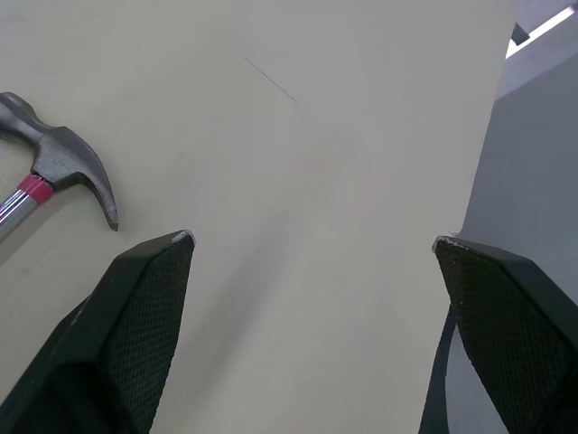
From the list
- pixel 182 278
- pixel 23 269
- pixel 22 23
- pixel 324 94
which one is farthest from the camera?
pixel 324 94

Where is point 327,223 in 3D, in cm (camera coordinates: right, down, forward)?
(2.5, 0.3, 23.6)

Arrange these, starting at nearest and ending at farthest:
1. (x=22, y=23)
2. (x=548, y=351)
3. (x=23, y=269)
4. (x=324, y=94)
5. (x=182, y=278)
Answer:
1. (x=548, y=351)
2. (x=182, y=278)
3. (x=23, y=269)
4. (x=22, y=23)
5. (x=324, y=94)

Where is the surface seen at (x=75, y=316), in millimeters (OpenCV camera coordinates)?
(-37, 17, 60)

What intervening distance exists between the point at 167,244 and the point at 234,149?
0.142 metres

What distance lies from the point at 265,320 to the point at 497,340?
13.6 centimetres

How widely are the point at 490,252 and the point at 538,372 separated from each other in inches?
1.03

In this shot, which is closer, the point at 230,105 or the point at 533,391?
the point at 533,391

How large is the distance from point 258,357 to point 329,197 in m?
0.114

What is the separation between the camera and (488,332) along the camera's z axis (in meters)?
0.077

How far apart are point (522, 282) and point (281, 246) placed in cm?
15.4

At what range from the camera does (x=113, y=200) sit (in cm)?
16.8

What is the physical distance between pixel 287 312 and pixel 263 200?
0.068m

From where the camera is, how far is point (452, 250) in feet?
0.305

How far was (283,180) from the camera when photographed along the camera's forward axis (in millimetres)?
229

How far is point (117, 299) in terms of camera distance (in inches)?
2.43

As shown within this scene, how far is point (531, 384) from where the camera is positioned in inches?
2.52

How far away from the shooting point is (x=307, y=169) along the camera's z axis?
0.242 meters

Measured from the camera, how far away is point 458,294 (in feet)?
0.296

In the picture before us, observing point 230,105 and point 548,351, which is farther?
point 230,105

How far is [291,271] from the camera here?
8.32 inches

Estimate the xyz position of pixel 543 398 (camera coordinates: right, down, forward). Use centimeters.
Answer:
(4.5, 3.1, 6.1)
